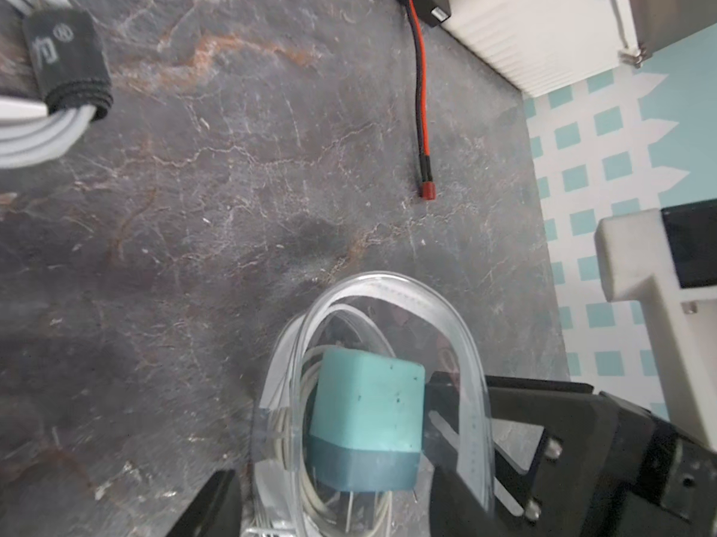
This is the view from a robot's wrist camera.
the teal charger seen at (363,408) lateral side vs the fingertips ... right
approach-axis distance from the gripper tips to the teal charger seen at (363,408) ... 46 mm
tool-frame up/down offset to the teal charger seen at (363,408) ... 21 mm down
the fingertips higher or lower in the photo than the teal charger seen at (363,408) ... lower
